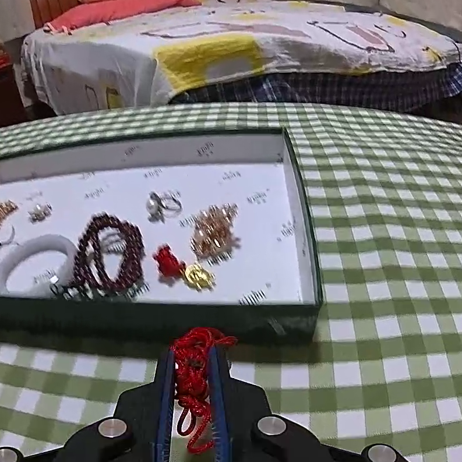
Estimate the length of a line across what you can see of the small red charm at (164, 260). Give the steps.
Physical size ≈ 2.2 cm
Edges: (156, 251), (180, 277)
Size in pixels = sqrt((180 - 156)^2 + (277 - 251)^2) = 35 px
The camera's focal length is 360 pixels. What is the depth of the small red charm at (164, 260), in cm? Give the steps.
Depth = focal length * physical size / size in pixels = 360 * 2.2 / 35 = 22.6 cm
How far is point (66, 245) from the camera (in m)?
0.257
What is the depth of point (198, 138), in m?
0.325
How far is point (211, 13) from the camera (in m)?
1.171
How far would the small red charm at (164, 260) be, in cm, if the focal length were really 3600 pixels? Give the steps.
Depth = focal length * physical size / size in pixels = 3600 * 2.2 / 35 = 226.3 cm
